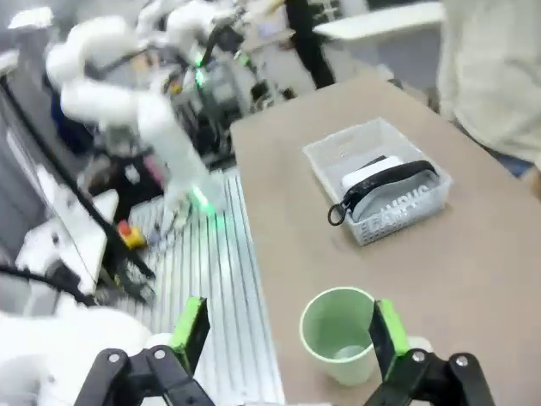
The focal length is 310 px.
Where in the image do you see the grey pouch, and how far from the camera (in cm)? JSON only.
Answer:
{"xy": [386, 196], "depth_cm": 52.2}

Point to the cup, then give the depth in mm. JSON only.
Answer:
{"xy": [338, 344], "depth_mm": 420}

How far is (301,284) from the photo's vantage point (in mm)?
537

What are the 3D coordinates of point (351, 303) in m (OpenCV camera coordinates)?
(0.095, 0.117, 0.343)

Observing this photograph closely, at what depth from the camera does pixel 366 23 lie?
1733mm

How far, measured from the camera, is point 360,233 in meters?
0.523

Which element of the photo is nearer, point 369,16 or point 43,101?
point 369,16

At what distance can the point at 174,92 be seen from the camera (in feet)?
7.267

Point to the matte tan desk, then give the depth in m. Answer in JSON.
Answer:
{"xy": [477, 279], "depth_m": 0.420}

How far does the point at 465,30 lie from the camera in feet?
1.764

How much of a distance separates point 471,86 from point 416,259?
450 mm

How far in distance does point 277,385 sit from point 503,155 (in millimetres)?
731

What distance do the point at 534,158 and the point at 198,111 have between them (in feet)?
9.143

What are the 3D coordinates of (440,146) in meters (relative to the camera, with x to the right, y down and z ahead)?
(0.414, -0.139, 0.671)

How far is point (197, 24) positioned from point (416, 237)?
864 millimetres

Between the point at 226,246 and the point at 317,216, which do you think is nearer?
the point at 317,216

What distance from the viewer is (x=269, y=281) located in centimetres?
56.6

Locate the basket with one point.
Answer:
(328, 168)

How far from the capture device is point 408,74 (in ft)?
8.461

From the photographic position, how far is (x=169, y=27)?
849mm

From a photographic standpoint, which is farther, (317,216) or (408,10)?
(408,10)
